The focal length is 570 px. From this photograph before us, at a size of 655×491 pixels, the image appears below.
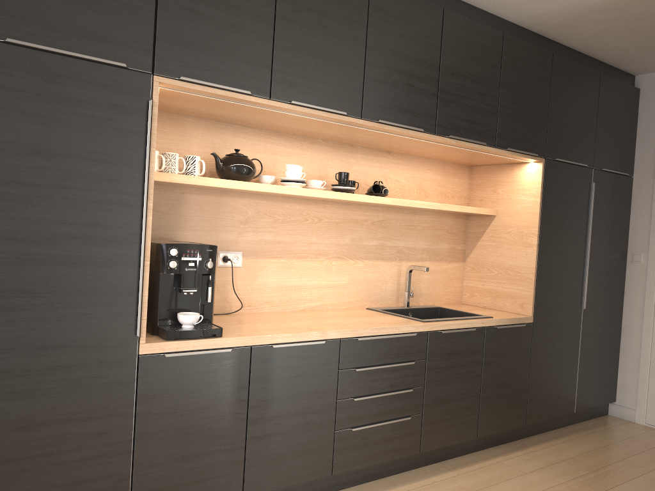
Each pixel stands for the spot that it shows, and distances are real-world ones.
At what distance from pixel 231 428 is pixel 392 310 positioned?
4.86ft

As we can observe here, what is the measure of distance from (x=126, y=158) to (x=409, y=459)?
2.24 meters

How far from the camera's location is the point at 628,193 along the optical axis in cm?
442

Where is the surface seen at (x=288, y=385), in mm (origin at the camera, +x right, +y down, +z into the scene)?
(-181, 655, 2646)

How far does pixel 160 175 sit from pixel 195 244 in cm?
38

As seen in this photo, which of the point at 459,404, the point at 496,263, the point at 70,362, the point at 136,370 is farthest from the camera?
the point at 496,263

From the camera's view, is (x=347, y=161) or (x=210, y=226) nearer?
(x=210, y=226)

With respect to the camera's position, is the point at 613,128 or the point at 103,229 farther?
the point at 613,128

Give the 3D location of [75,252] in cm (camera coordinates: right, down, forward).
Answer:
(-92, 3, 206)

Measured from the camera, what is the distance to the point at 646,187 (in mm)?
4378

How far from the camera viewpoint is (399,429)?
3093 mm

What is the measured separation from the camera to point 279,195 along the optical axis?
311 cm

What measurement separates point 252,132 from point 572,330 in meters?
2.67

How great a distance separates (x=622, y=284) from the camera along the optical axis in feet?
14.6

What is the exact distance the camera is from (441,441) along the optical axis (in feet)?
10.8

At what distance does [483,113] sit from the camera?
335cm

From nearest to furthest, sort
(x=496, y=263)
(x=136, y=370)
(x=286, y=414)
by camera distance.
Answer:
(x=136, y=370) < (x=286, y=414) < (x=496, y=263)

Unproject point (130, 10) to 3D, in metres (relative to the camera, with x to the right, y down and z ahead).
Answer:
(-0.74, -0.88, 2.12)

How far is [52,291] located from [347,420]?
1.55 m

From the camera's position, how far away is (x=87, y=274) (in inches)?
82.3

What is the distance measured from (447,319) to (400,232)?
737mm

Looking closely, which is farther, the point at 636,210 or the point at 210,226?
the point at 636,210

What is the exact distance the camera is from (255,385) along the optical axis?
2541mm
